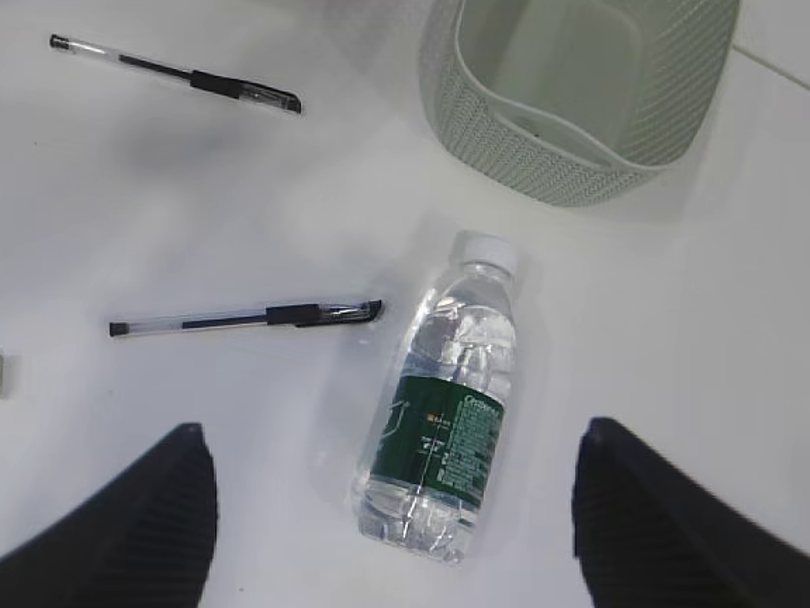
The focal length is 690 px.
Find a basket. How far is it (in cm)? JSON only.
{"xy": [570, 90], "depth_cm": 49.2}
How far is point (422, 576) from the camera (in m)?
0.376
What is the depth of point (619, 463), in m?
0.099
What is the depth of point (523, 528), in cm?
39.5
